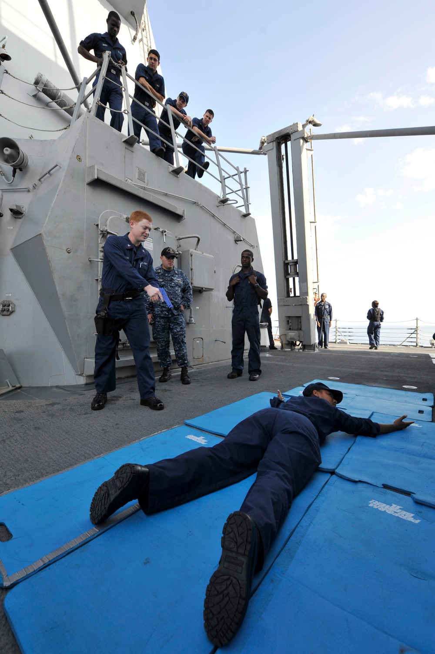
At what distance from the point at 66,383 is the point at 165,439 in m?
1.93

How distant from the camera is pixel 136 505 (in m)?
1.24

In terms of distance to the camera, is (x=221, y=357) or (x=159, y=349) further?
(x=221, y=357)

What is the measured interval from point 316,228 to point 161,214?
433 cm

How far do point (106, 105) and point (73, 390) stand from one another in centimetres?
402

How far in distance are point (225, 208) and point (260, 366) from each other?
11.2 feet

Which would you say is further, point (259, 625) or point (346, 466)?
point (346, 466)

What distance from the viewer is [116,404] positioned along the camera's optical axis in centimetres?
281

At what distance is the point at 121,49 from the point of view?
4.48 meters

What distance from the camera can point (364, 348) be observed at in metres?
9.73

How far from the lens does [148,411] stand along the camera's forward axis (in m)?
2.61

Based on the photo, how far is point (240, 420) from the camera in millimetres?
2334

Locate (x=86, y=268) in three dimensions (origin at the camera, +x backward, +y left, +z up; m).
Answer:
(-3.43, 1.49, 0.67)

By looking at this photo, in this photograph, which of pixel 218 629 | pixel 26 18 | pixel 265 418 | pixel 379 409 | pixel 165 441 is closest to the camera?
pixel 218 629

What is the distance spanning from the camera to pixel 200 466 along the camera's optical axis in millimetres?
1319

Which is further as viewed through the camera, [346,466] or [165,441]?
[165,441]

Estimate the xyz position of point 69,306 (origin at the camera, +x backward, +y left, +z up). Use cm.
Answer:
(-321, 158, 22)

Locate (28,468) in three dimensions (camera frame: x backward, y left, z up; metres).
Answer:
(-1.58, 1.00, -0.74)

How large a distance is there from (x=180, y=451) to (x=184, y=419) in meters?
0.61

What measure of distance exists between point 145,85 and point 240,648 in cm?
626

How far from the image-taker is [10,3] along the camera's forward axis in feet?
16.0

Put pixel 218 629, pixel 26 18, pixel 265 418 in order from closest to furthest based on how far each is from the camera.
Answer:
pixel 218 629 → pixel 265 418 → pixel 26 18

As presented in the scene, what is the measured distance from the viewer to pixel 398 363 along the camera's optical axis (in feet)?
18.9
